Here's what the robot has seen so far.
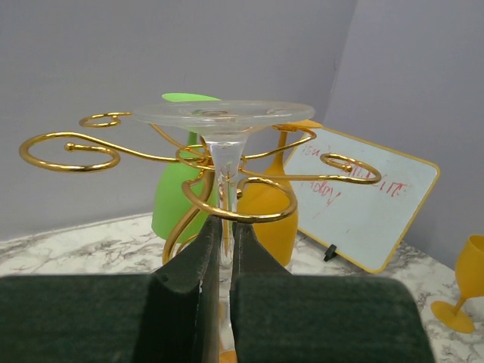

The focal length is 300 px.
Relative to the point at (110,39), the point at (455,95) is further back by 18 centimetres.
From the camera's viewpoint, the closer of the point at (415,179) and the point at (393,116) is the point at (415,179).
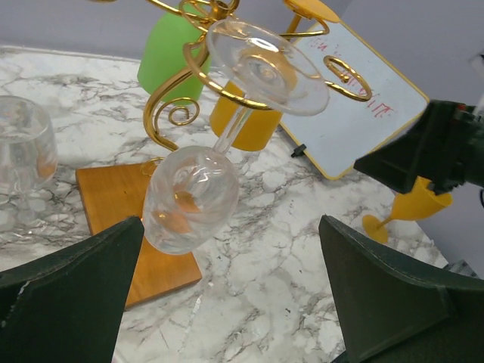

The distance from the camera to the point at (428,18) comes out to 73 centimetres.
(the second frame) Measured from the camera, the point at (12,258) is 35 centimetres away.
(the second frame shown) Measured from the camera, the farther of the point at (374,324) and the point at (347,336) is the point at (347,336).
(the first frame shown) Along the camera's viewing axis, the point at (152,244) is 63 centimetres out.
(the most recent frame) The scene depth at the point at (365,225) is 68 centimetres.
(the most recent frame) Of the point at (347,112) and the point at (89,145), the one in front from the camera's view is the point at (89,145).
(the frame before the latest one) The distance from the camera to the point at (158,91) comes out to 62 centimetres.
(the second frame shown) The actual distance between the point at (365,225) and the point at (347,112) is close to 27 centimetres.
